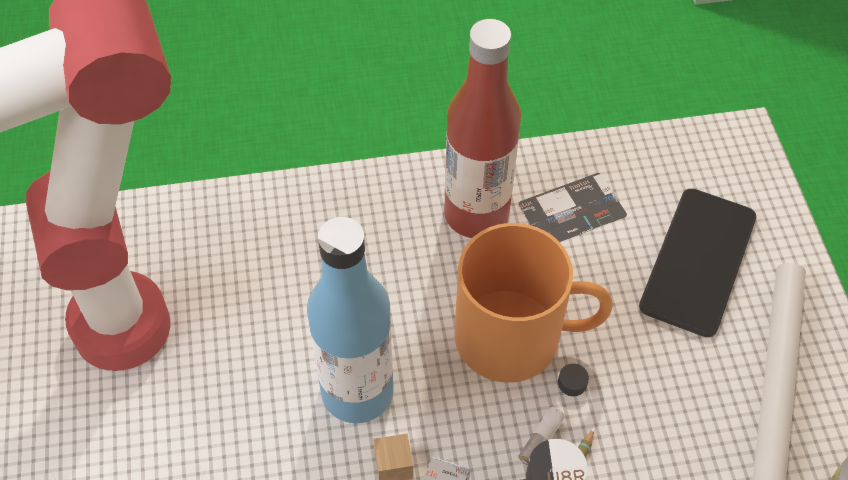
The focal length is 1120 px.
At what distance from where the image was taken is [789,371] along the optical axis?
903 millimetres

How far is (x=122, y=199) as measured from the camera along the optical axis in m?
1.02

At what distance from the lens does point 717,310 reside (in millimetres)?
952

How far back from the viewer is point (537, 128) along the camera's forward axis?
6.761ft

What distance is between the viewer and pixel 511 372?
2.979 feet

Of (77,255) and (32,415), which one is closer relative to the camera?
(77,255)

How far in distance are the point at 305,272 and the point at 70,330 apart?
0.665 feet

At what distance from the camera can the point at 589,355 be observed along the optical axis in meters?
0.94

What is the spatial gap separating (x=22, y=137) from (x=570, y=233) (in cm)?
136.7

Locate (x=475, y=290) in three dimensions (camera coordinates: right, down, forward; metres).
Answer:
(0.044, 0.043, 0.947)

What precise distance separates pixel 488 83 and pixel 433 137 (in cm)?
120.3

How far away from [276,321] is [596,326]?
27.1 centimetres

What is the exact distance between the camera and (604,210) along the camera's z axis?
3.338 ft

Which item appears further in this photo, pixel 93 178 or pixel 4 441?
pixel 4 441

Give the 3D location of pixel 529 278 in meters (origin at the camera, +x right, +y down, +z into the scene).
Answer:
(0.089, 0.032, 0.940)

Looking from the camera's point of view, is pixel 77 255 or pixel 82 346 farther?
pixel 82 346

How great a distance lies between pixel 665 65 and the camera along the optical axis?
2.15 metres
